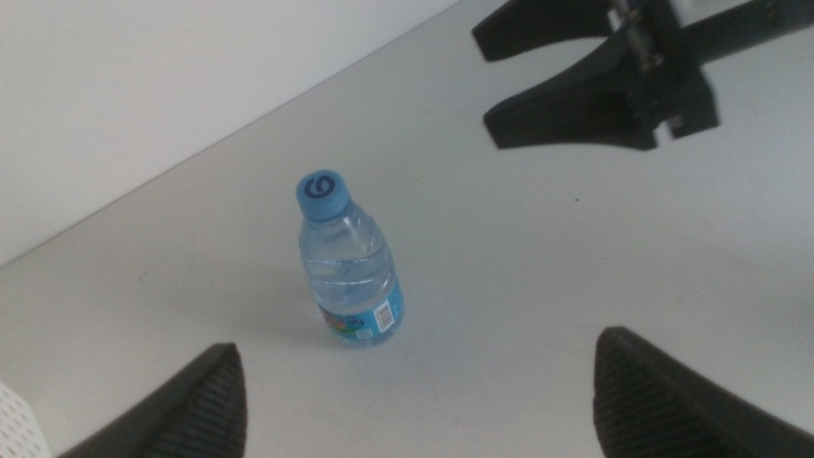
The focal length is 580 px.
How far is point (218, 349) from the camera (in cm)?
11.1
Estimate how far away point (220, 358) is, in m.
0.106
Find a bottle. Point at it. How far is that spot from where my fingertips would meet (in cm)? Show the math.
Where the fingertips would meet: at (425, 379), depth: about 11.9 cm
Bottle: at (346, 260), depth: about 37.5 cm
Forward = object depth - fingertip depth = 37.5 - 11.9 = 25.6 cm
Right of the fingertips: about -4.3 cm
Down from the fingertips: about -1.1 cm
Distance = sqrt(forward^2 + right^2 + down^2) = sqrt(25.6^2 + (-4.3)^2 + (-1.1)^2) = 26.0 cm
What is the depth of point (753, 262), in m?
0.459
